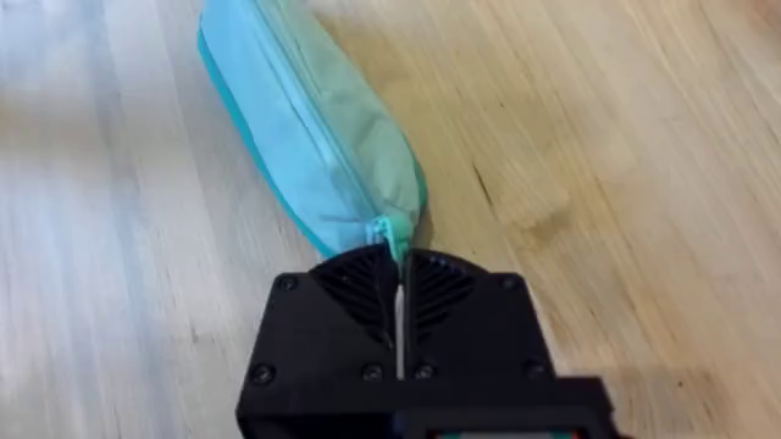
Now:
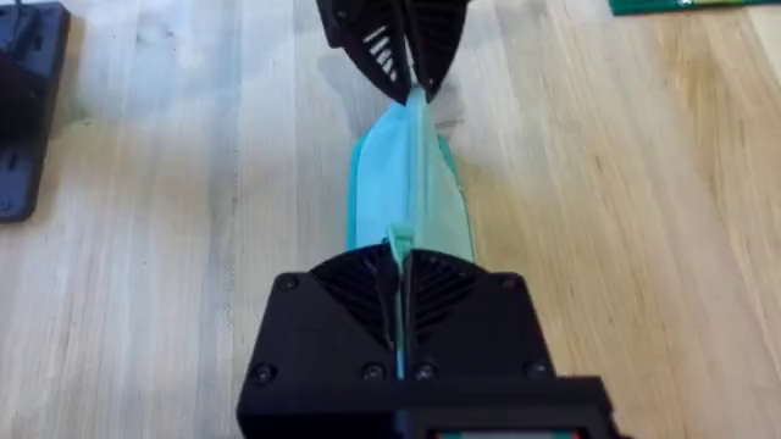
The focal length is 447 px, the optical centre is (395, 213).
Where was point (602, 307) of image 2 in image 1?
[492, 96]
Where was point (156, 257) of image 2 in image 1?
[66, 186]
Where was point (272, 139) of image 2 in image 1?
[144, 49]
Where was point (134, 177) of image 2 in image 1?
[30, 124]
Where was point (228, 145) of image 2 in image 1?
[106, 68]
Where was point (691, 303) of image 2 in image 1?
[583, 63]
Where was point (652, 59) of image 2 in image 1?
out of view
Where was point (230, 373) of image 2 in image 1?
[153, 263]
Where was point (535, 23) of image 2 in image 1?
out of view
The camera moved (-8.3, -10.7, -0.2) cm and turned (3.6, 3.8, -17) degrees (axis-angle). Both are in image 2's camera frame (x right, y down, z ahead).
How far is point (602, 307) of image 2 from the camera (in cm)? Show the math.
Match in image 1: (492, 96)
Lens distortion: small
Corrected for the turn = (492, 96) rotated by (-3.6, -3.8, 17) degrees = (486, 155)
Shift in y = 155 − 307 = -152 px
Pixels from centre = 155 − 213 = -58 px
Depth = (focal length × move down − pixels from centre × move ahead) ÷ shift = (447 × (-10.7) − (-58) × (-0.2)) ÷ (-152) = (-4782.9 − 11.6) ÷ (-152) = -4794.5 ÷ (-152) = 31.5 cm
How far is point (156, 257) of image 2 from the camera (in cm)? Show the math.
Match in image 1: (66, 186)
Lens distortion: small
Corrected for the turn = (66, 186) rotated by (-3.6, -3.8, 17) degrees = (41, 110)
Shift in y = 110 − 257 = -147 px
Pixels from centre = 110 − 213 = -103 px
Depth = (focal length × move down − pixels from centre × move ahead) ÷ shift = (447 × (-10.7) − (-103) × (-0.2)) ÷ (-147) = (-4782.9 − 20.6) ÷ (-147) = -4803.5 ÷ (-147) = 32.7 cm
